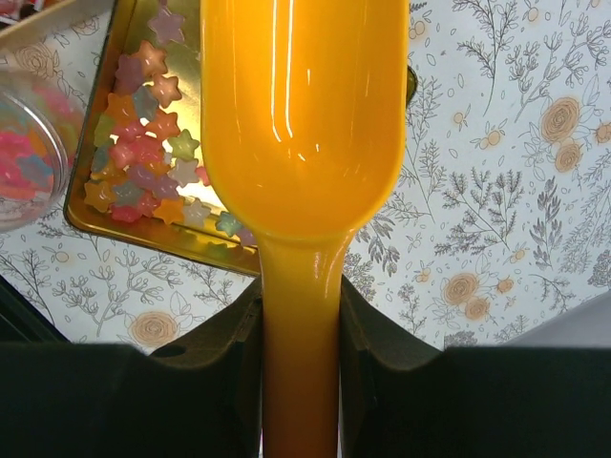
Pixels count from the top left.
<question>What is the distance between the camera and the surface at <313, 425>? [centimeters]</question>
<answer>10.5 centimeters</answer>
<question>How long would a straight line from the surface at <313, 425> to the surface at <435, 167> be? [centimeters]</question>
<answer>26.8 centimeters</answer>
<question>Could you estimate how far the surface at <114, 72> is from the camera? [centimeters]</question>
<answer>20.4 centimeters</answer>
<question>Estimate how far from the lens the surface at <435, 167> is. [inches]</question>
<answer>12.7 inches</answer>
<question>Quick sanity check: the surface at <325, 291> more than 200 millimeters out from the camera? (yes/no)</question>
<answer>no</answer>
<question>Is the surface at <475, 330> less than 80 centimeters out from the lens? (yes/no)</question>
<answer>yes</answer>
